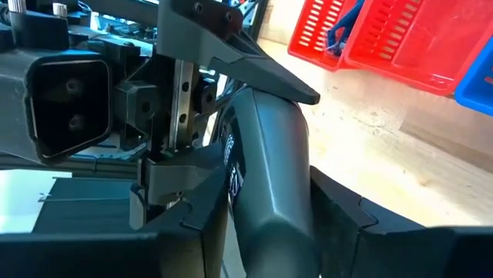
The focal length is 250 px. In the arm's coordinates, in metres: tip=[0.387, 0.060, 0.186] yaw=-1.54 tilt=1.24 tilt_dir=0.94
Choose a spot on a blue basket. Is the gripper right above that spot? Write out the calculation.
Blue basket: at (474, 88)
Spot straight below the gripper: right of the image
Offset right in the image ≈ 0.022 m (measured in the arm's xy plane; from this camera angle, the point appears left of the landing spot)
Offset up in the image ≈ 0.063 m
Image right, in the arm's axes = (cos(yaw), sin(yaw)) = (cos(-1.54), sin(-1.54)) = (0.031, -1.000)
Image up, in the arm's axes = (-sin(yaw), cos(yaw)) = (1.000, 0.031)
Move = offset right × image right + offset up × image up = 0.022 × (0.031, -1.000) + 0.063 × (1.000, 0.031) = (0.064, -0.020) m
Goal = tip + move = (0.387, 0.060) + (0.064, -0.020) = (0.451, 0.040) m
Distance to move = √(0.064² + (-0.020)²) = 0.067 m
Lined up (within 0.02 m)? 0.067 ≥ 0.02, so no
